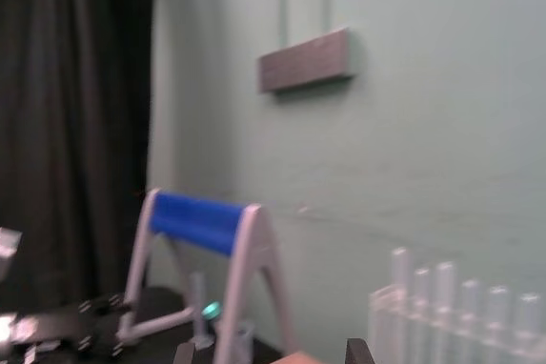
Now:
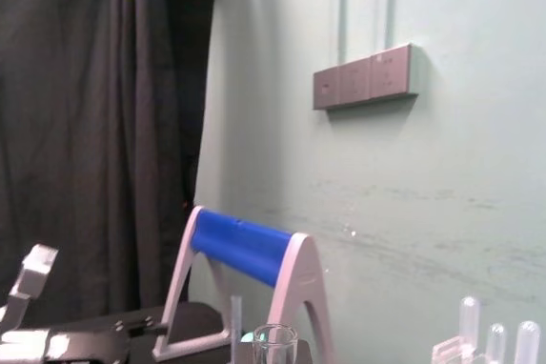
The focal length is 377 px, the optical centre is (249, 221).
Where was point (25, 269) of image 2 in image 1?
out of view
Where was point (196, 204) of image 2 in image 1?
[152, 188]
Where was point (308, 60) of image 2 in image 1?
[253, 45]
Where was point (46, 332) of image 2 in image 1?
[12, 316]
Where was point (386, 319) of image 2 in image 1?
[337, 285]
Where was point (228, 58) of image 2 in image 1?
[173, 43]
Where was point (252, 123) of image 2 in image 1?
[201, 108]
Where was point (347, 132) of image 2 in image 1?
[293, 113]
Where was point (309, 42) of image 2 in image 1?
[252, 26]
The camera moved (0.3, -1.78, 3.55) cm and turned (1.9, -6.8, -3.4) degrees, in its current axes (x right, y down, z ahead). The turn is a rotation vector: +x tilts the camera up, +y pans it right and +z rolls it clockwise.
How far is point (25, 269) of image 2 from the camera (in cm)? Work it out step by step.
Match in image 1: out of view, so can't triangulate
Depth: about 37.7 cm
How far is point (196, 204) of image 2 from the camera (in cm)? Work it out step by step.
Match in image 1: (152, 188)
Lens distortion: small
Corrected for the turn = (152, 188) rotated by (-1.9, 6.8, 3.4) degrees = (200, 197)
Disparity in y = 197 - 204 = -7 px, too small to triangulate
Depth: about 158.7 cm
